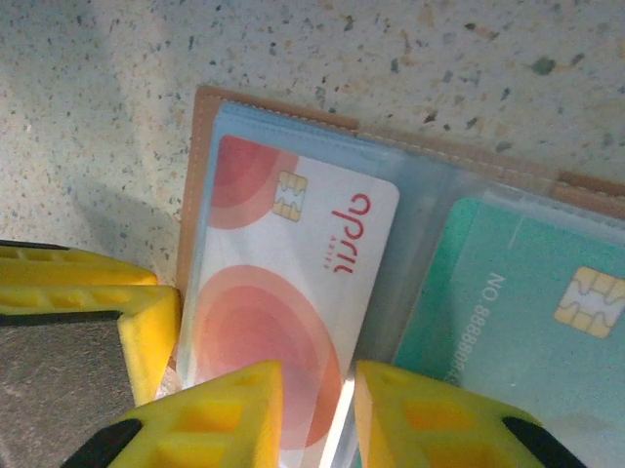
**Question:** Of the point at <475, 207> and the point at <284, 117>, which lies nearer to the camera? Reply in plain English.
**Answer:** I'd say the point at <475, 207>.

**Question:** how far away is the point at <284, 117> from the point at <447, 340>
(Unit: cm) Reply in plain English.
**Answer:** 6.9 centimeters

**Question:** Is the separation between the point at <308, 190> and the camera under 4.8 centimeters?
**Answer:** no

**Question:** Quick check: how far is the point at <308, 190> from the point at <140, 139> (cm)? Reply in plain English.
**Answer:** It's about 8.7 centimeters.

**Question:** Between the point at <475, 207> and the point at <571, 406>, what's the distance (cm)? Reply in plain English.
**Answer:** My estimate is 4.1 centimeters.

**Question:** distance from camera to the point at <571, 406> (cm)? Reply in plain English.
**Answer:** Maybe 7.0 centimeters.

